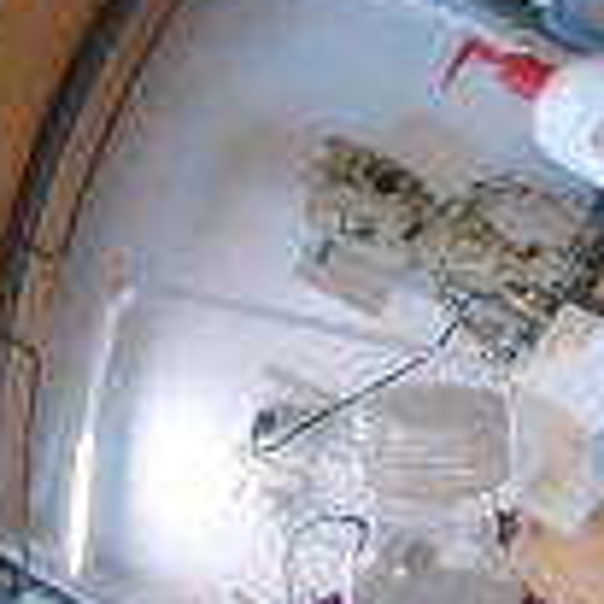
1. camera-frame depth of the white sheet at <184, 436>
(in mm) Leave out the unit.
541
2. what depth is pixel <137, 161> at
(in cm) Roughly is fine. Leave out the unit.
52
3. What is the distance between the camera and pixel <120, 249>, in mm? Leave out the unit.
531
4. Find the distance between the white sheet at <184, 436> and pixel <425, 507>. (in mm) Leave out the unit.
484
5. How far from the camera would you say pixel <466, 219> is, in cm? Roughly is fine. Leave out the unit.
34
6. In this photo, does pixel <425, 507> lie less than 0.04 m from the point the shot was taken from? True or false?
False.
